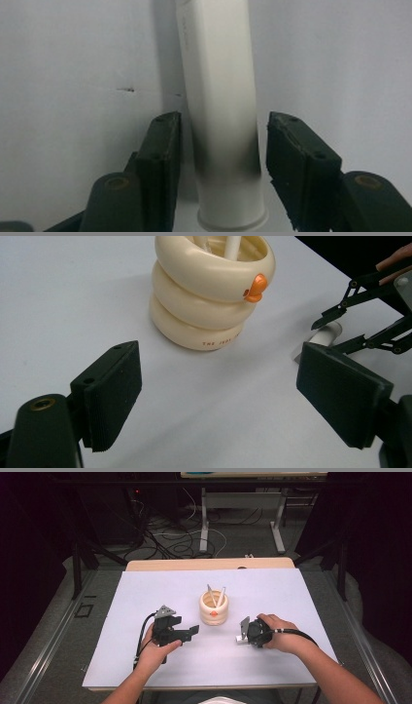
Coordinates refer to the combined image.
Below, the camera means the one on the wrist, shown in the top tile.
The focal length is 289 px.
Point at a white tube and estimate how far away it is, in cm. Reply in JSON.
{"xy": [219, 93], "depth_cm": 9.0}
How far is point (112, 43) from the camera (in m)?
0.099
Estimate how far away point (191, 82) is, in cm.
9.4
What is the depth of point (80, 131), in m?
0.101
